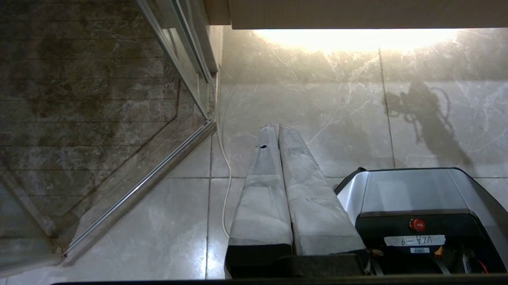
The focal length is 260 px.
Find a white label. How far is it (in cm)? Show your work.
Position in the image: (408, 240)
Endpoints: (385, 241), (445, 239)
Size in the image = sqrt((445 - 385)^2 + (241 - 239)^2) = 60 px
Physical size: about 12.6 cm
Depth = focal length * physical size / size in the image = 260 * 12.6 / 60 = 54.6 cm
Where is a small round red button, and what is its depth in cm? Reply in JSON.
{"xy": [417, 224], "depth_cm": 53.8}
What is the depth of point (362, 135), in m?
0.84
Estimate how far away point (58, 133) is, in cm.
83.0
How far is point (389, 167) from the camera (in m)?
0.81
